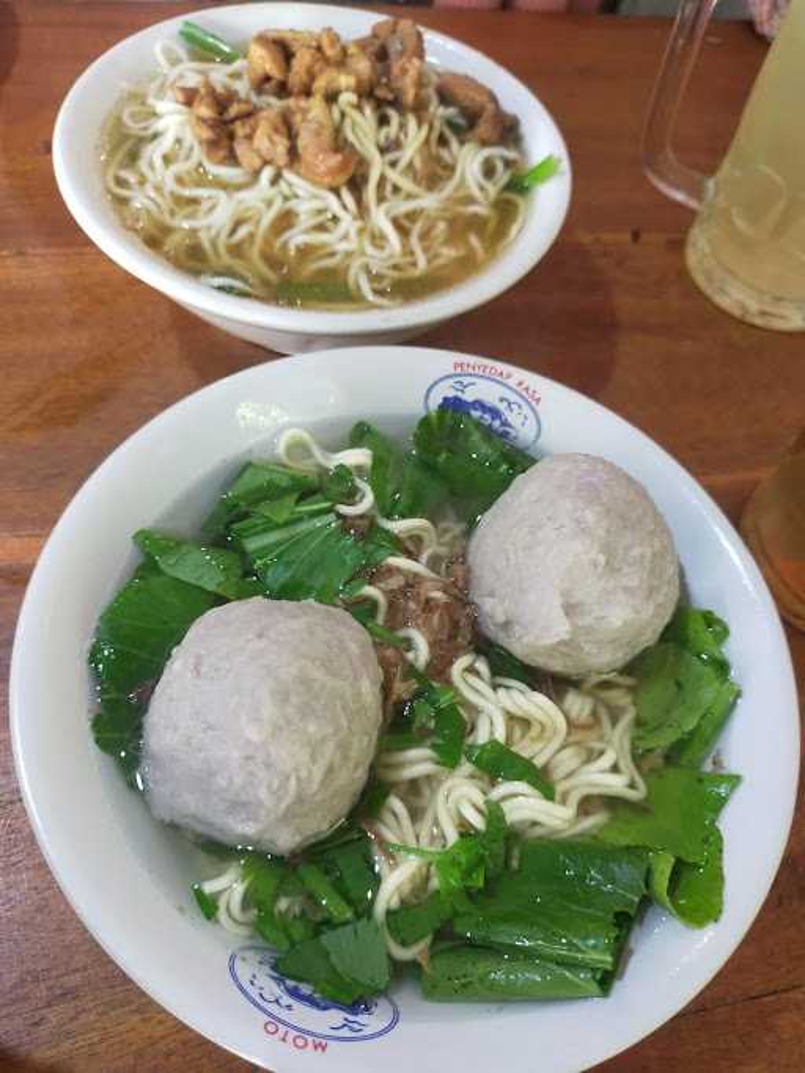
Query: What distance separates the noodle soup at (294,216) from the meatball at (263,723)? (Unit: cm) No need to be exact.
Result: 22 centimeters
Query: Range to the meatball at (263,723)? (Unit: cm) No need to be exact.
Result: 32 centimeters
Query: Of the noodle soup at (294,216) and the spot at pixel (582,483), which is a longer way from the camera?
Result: the noodle soup at (294,216)
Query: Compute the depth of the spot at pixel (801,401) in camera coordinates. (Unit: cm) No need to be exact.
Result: 49 centimeters
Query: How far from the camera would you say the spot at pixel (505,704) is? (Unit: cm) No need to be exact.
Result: 37 centimeters
